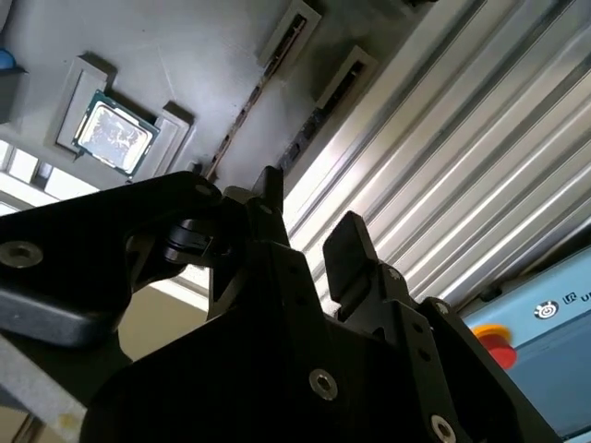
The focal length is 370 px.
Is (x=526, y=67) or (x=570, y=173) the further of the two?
(x=570, y=173)

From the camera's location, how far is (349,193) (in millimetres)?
249

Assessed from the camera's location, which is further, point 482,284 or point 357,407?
point 482,284

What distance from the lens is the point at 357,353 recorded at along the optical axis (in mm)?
82

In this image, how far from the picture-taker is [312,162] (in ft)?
0.775

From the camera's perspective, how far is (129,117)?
200mm

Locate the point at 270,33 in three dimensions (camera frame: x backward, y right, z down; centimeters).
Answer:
(-19.2, -1.3, -9.9)

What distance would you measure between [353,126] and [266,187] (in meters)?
0.119

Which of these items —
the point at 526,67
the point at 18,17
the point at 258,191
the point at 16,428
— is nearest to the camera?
the point at 258,191

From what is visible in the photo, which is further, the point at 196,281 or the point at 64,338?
the point at 196,281

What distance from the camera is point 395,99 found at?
0.219 m

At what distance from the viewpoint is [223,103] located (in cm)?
20.9

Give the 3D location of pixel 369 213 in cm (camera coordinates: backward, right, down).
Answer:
(-25.9, 5.3, -0.5)

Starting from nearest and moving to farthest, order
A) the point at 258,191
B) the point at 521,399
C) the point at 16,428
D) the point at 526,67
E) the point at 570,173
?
the point at 521,399
the point at 258,191
the point at 526,67
the point at 570,173
the point at 16,428

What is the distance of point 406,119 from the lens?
8.86 inches

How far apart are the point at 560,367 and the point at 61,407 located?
0.376 meters

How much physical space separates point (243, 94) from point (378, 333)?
0.519 feet

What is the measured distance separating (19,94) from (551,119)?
1.039 feet

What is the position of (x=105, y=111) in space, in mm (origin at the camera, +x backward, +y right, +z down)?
(-197, -103, -60)

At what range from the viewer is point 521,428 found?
74 millimetres

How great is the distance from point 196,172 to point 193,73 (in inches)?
2.29

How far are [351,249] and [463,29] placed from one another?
15.3cm

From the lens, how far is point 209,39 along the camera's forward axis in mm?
192
